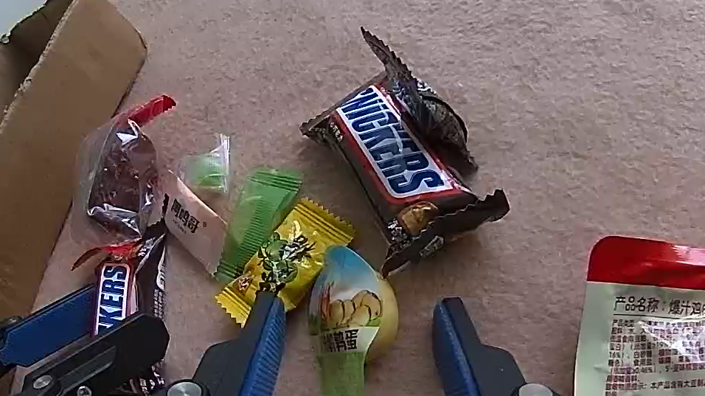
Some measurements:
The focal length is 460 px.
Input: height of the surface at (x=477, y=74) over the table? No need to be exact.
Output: Around 0 millimeters.
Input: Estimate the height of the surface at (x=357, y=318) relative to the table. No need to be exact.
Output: Around 21 millimeters.
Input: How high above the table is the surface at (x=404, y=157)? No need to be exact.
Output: Around 18 millimeters.
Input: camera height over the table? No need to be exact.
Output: Around 126 millimeters.
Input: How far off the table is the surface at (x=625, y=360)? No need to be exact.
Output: Around 0 millimeters.
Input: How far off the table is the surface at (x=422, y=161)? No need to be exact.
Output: Around 17 millimeters.
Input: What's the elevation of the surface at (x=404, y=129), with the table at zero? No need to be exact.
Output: Around 17 millimeters.
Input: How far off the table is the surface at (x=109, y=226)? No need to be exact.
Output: Around 18 millimeters.
